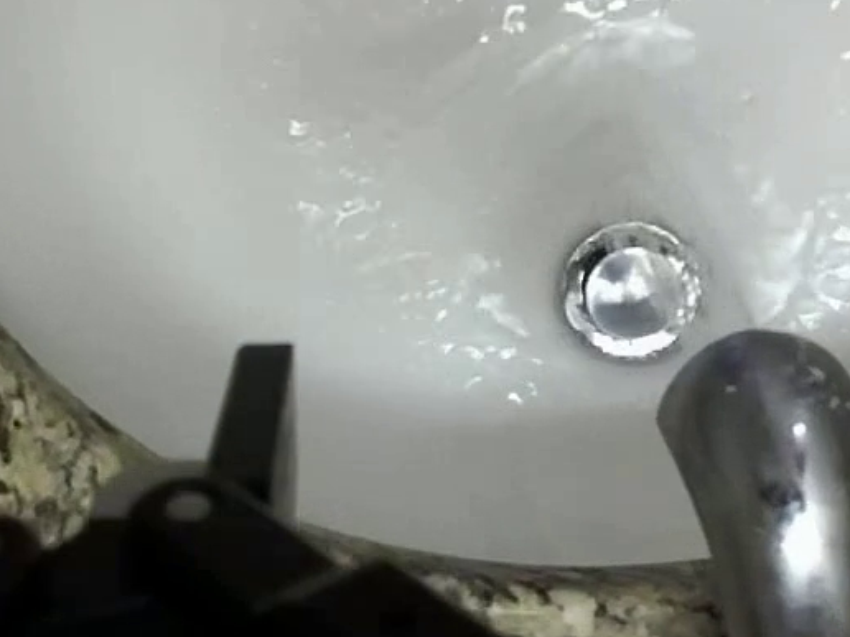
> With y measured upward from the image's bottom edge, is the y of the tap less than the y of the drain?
yes
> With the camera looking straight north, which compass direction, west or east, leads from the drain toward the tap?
east
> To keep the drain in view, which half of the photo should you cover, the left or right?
left
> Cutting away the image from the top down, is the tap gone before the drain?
no
